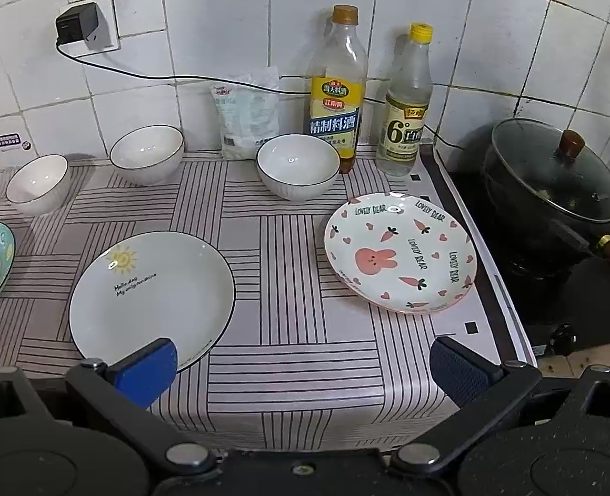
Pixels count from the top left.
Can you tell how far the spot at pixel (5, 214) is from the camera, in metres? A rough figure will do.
Somewhere near 0.54 m.

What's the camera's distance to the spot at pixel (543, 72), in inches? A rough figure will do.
23 in, roughly.

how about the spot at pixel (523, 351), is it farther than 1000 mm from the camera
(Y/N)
N

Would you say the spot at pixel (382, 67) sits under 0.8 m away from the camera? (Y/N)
Y

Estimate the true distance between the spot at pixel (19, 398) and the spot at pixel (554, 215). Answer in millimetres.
Estimated: 584 mm.

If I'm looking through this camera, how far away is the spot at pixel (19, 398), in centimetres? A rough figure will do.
Depth: 6 cm.

